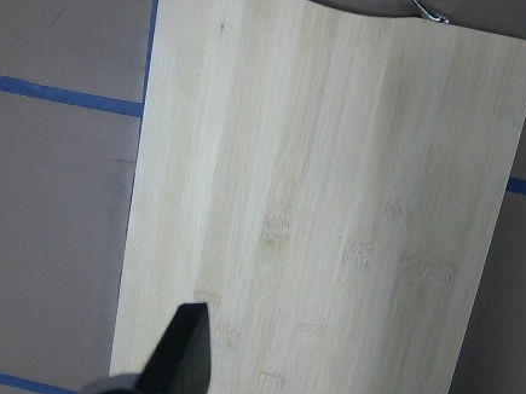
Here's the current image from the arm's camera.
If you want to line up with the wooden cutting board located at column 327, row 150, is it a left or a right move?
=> left
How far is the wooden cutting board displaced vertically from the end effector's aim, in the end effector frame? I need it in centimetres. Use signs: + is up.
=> 1.3
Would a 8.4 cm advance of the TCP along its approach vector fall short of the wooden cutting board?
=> yes
